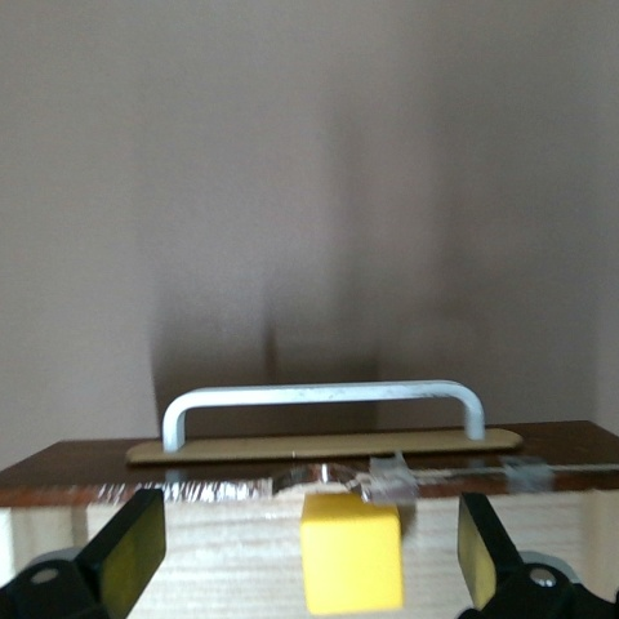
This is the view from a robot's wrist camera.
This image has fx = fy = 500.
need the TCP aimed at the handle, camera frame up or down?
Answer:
up
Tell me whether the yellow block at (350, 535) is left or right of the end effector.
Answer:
right
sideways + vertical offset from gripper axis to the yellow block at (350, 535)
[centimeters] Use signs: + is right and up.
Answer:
1.3, -5.5
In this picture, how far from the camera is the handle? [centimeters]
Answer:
26.4
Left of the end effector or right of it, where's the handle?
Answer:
right
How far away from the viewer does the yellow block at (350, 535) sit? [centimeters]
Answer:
24.9
